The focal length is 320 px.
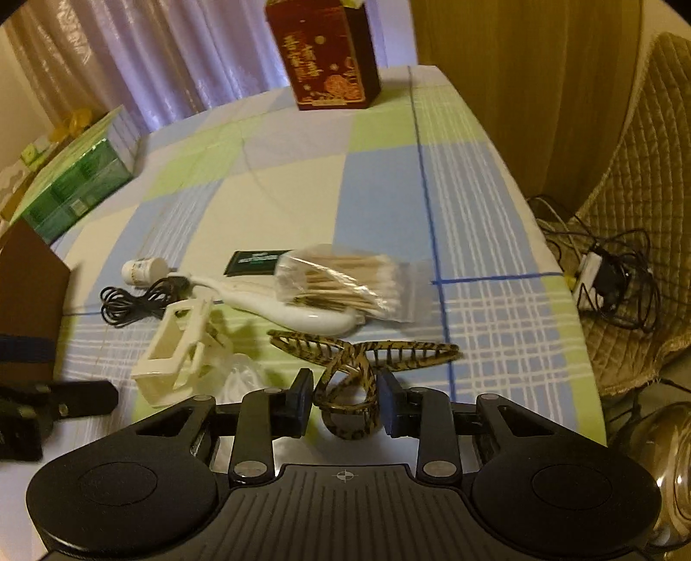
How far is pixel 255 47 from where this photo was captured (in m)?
1.04

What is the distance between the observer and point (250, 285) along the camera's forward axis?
225 millimetres

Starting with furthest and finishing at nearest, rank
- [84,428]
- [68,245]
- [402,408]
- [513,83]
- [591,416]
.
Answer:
[513,83] > [68,245] > [84,428] > [591,416] > [402,408]

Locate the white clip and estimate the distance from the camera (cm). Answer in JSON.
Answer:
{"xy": [182, 350], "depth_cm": 16.4}

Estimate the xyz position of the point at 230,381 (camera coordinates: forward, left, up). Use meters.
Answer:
(0.170, 0.063, -0.046)

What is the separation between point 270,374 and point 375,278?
0.09 meters

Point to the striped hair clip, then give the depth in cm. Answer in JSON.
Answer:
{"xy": [362, 357], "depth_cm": 15.0}

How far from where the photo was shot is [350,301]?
188mm

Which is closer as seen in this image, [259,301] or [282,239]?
[259,301]

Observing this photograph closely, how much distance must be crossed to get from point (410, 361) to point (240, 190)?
0.818ft

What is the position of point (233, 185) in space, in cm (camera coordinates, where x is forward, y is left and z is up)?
(32.3, 12.0, 12.4)

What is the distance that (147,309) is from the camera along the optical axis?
0.24 meters

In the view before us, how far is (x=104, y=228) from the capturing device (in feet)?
1.18

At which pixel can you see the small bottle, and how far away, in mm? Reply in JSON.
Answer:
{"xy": [143, 269], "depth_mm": 243}

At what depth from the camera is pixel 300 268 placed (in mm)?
188

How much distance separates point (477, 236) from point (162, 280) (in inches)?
9.90

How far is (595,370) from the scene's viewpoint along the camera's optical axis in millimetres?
420

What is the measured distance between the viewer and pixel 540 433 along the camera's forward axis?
0.218ft

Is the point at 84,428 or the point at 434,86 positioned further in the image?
the point at 434,86

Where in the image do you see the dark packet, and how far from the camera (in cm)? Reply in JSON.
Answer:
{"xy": [255, 260], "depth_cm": 23.9}

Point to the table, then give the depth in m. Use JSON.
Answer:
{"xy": [388, 207], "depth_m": 0.254}

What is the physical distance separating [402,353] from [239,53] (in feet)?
4.79
